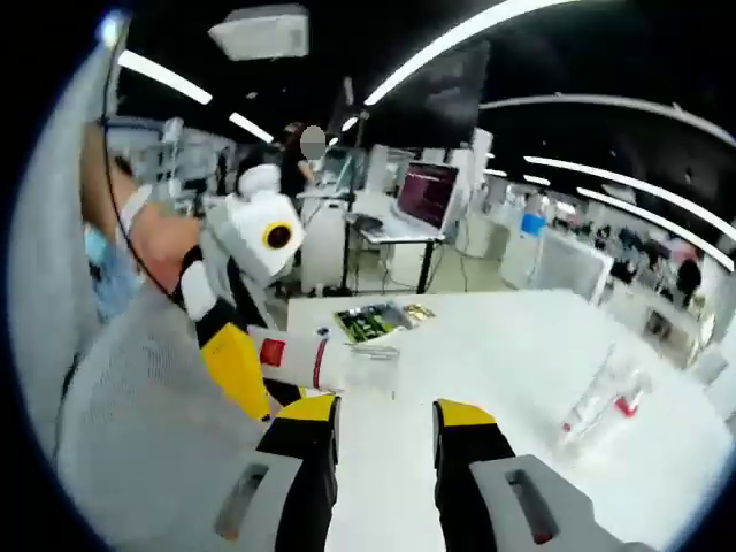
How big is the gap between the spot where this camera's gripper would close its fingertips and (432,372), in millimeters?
292

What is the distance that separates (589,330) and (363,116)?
166.5 cm

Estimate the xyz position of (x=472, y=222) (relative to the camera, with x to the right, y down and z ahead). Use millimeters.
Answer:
(1377, -1024, 3517)

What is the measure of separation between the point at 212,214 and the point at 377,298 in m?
0.482

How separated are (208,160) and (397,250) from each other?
449.2 centimetres

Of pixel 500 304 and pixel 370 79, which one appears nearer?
pixel 500 304

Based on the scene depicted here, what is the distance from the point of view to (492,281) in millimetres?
2944

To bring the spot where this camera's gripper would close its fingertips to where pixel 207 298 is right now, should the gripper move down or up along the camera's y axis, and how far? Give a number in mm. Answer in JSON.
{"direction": "up", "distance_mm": 50}

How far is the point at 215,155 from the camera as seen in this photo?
11.338ft

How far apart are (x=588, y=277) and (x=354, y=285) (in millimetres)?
1782

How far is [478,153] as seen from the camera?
13.000 ft

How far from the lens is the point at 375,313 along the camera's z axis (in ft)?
1.781

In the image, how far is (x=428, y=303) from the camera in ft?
2.049

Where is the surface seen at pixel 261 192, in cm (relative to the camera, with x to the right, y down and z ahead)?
(-10.1, -8.0, 17.3)

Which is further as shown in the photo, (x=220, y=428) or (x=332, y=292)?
(x=332, y=292)

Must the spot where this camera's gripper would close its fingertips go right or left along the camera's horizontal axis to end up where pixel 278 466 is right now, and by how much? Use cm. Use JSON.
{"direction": "left", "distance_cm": 4.0}

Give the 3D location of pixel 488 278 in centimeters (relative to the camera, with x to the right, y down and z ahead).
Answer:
(136.8, -12.5, 298.1)

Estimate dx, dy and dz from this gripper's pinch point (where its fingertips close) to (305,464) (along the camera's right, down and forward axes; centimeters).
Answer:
(-3.3, -0.5, -7.4)

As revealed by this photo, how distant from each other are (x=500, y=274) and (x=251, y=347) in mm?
3290

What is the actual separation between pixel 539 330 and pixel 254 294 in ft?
2.165

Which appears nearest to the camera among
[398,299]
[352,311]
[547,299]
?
[352,311]

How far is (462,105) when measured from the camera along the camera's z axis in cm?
48.5

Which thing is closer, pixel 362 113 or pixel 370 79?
pixel 362 113

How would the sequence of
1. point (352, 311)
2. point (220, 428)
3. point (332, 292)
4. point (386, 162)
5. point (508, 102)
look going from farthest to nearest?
1. point (386, 162)
2. point (508, 102)
3. point (332, 292)
4. point (352, 311)
5. point (220, 428)

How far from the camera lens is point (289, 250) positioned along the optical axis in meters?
0.197

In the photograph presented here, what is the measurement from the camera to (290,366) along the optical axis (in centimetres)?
12.0

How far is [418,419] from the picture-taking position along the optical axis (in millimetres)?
304
